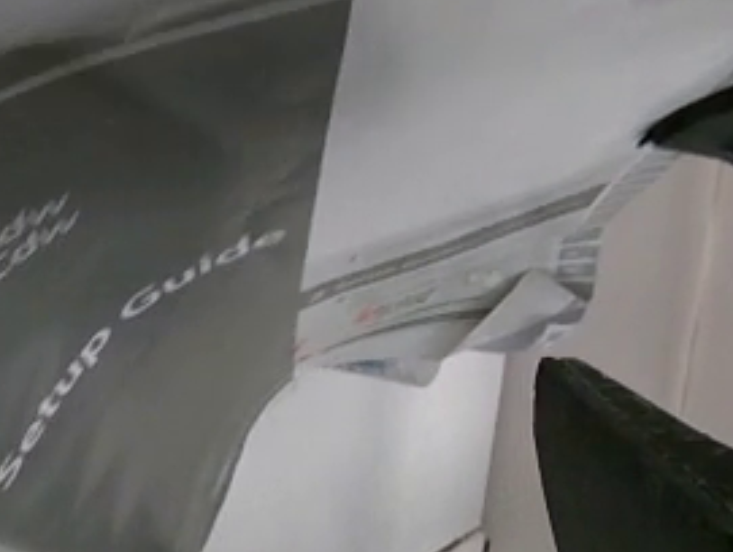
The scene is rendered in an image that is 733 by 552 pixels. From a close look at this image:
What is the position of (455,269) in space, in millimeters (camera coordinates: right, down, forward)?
(23, -2, 284)

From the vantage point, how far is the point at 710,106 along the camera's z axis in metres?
0.22

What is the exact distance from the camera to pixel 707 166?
841 mm

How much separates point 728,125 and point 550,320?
0.446 ft

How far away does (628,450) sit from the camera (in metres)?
0.11

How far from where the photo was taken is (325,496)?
485 mm

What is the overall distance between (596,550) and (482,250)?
0.16 m

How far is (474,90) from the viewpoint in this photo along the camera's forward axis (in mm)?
179

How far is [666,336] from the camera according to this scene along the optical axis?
841 millimetres

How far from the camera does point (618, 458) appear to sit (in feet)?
0.36

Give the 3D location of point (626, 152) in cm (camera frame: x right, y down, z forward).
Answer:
(5.5, -2.6, 23.1)

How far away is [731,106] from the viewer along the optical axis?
0.22 m

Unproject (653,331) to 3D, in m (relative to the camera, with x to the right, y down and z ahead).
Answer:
(0.223, 0.043, 0.844)

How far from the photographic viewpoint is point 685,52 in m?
0.18
